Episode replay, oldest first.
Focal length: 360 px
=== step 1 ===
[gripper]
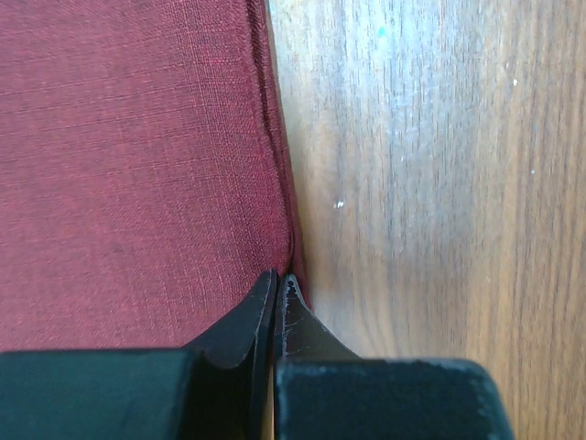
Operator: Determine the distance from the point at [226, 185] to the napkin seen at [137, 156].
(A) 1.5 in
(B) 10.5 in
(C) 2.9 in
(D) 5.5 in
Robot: (A) 1.5 in
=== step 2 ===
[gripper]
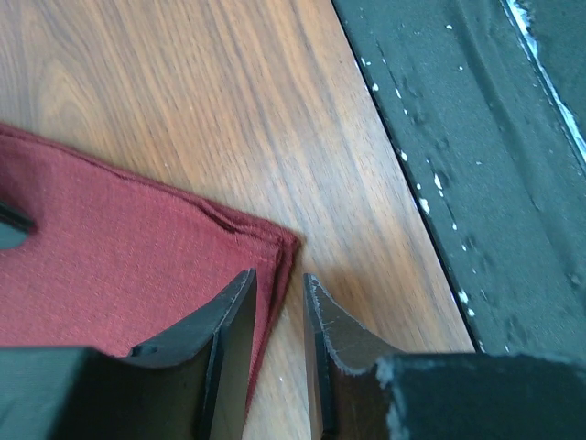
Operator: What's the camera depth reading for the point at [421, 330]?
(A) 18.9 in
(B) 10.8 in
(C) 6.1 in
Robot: (C) 6.1 in
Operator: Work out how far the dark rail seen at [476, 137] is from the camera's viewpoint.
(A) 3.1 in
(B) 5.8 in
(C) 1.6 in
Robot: (B) 5.8 in
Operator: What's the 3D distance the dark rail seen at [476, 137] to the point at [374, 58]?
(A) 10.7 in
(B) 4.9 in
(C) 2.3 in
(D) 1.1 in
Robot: (C) 2.3 in
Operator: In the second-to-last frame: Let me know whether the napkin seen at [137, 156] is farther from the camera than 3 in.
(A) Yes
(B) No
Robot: (A) Yes
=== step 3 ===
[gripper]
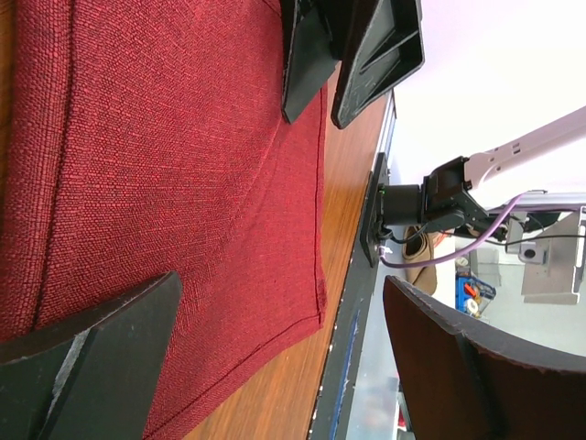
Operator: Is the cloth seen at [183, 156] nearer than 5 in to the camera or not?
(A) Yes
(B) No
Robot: (B) No
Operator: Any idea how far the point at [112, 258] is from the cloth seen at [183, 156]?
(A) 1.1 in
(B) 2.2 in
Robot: (B) 2.2 in
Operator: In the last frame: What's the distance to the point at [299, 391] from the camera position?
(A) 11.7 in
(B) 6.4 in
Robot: (A) 11.7 in
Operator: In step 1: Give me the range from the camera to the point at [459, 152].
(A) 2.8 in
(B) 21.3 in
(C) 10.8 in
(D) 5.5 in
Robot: (D) 5.5 in
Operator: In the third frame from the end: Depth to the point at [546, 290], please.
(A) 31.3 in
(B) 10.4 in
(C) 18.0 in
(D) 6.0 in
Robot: (D) 6.0 in
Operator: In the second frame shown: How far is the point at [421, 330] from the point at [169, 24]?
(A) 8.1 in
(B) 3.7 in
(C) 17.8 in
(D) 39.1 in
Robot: (A) 8.1 in
